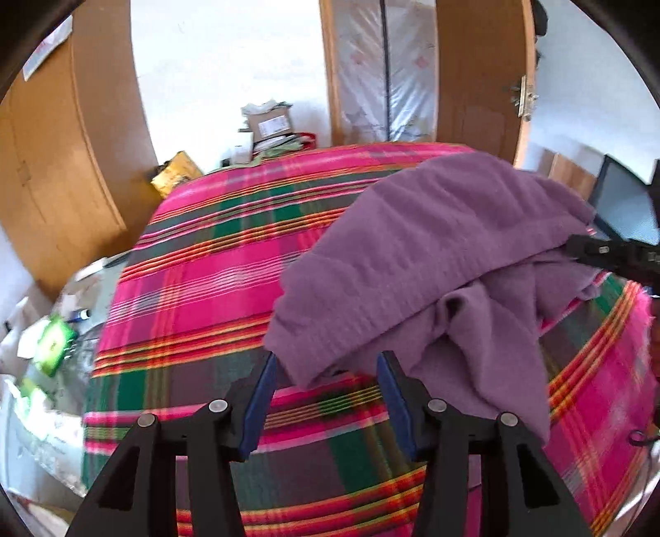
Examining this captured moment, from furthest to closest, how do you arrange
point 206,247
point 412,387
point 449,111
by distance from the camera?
point 449,111
point 206,247
point 412,387

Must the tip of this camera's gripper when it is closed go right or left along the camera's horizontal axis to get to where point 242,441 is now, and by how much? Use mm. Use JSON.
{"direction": "left", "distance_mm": 25}

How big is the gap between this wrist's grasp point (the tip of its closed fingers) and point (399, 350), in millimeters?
46

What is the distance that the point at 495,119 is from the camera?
0.72 meters

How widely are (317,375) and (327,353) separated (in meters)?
0.02

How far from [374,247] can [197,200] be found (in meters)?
0.36

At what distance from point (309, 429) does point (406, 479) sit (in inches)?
2.61

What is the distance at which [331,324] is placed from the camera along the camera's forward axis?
146 millimetres

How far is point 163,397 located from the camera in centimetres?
14.9

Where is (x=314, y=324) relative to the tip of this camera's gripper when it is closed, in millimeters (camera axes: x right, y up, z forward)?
(-8, 14, 18)

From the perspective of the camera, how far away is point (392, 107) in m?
1.32

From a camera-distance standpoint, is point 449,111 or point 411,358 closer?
point 411,358

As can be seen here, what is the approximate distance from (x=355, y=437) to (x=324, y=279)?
0.10m

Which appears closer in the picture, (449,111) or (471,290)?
(471,290)

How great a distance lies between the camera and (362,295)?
0.15 m

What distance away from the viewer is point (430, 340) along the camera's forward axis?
0.487ft

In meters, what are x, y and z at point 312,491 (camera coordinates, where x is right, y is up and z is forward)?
(-0.008, -0.113, 0.109)

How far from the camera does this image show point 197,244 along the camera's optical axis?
0.28m

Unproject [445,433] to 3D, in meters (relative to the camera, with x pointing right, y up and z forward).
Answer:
(0.035, -0.043, 0.060)

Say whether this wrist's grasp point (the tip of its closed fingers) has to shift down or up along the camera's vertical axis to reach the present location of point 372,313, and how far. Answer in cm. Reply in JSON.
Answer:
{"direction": "up", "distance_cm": 2.1}

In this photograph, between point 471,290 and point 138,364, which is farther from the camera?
point 138,364

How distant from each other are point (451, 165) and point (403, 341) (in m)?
0.15

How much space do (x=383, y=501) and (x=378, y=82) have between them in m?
1.82

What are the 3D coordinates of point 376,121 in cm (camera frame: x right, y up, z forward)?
(32.5, 111.8, 138.3)

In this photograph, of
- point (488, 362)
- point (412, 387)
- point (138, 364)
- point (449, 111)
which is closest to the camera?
point (412, 387)

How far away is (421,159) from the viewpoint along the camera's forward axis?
438 mm

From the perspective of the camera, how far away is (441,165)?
18.4 centimetres
